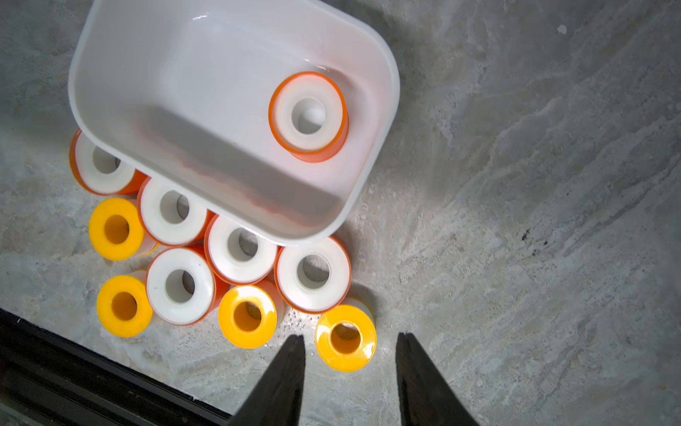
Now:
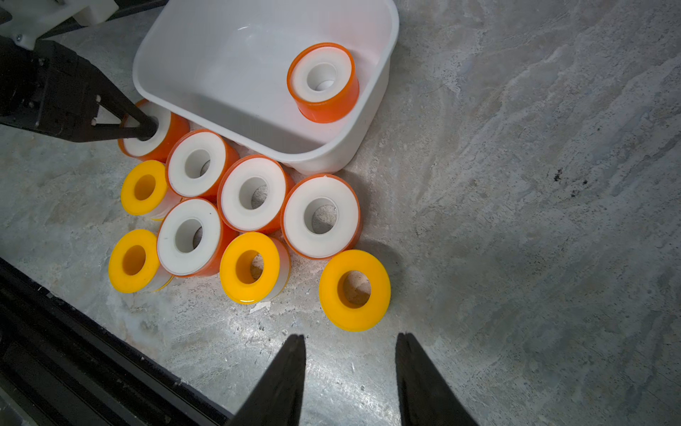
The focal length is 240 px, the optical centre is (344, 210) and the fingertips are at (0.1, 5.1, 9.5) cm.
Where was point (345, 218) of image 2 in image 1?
[337, 275]
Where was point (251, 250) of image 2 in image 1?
[247, 302]
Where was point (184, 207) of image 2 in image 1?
[170, 257]
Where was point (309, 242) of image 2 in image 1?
[304, 297]
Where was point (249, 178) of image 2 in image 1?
[235, 228]
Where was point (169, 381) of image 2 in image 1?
[184, 395]
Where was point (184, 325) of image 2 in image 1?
[188, 354]
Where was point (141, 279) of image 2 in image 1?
[137, 325]
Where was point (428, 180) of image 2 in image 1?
[414, 231]
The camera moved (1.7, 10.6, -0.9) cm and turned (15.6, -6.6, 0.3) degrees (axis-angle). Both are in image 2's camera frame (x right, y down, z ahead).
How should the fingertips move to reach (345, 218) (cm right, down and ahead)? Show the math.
In image 1: (337, 275)
Lens distortion: small
Without the rotation = (337, 275) rotated by (-15.6, 6.6, -0.3) degrees = (366, 353)
Shift in y = 353 - 218 = 135 px
Pixels from centre = 353 - 210 = 143 px
Depth = (focal length * move down - pixels from centre * move ahead) / shift = (240 * 10.6 - 143 * (-0.9)) / 135 = (2544 - (-128.7)) / 135 = 2672.7 / 135 = 19.8 cm
Right of the camera = (x - centre x) * depth / focal length = (345 - 344) * 19.8 / 240 = 0.1 cm
Down from the camera = (y - centre y) * depth / focal length = (218 - 210) * 19.8 / 240 = 0.7 cm
From the fingertips = (right, down, depth) - fingertips = (0.1, 0.7, 19.8) - (0.1, 5.1, 9.5) = (0.0, -4.4, 10.3) cm
Would closing now pinch that exact spot? no
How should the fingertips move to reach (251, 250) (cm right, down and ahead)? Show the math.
In image 1: (247, 302)
Lens distortion: small
Without the rotation = (247, 302) rotated by (-15.6, 6.6, -0.3) degrees = (266, 382)
Shift in y = 382 - 250 = 132 px
Pixels from centre = 382 - 210 = 172 px
Depth = (focal length * move down - pixels from centre * move ahead) / shift = (240 * 10.6 - 172 * (-0.9)) / 132 = (2544 - (-154.8)) / 132 = 2698.8 / 132 = 20.4 cm
Right of the camera: about -7.9 cm
Down from the camera: about 3.2 cm
From the fingertips = (right, down, depth) - fingertips = (-7.9, 3.2, 20.4) - (0.1, 5.1, 9.5) = (-8.0, -1.9, 10.9) cm
Would closing now pinch that exact spot? no
